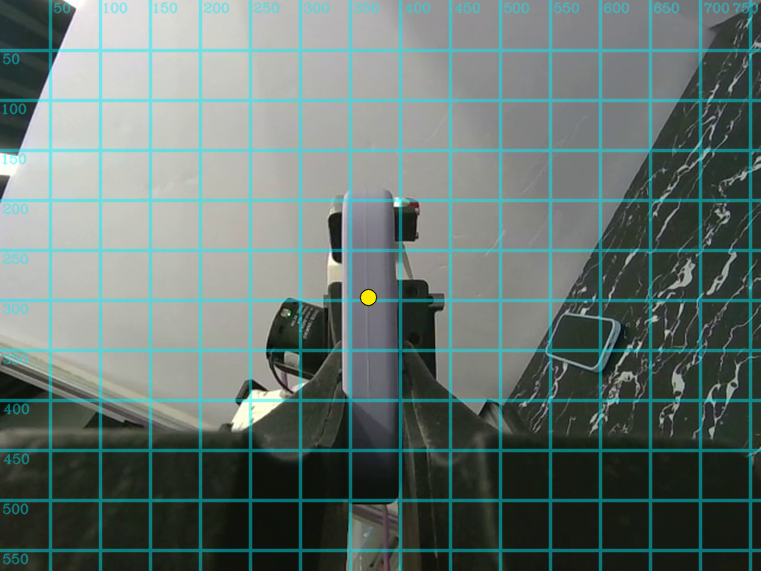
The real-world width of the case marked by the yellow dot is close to 12 millimetres.
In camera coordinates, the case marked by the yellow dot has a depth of 104 millimetres.
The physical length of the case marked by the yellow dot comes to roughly 68 millimetres.
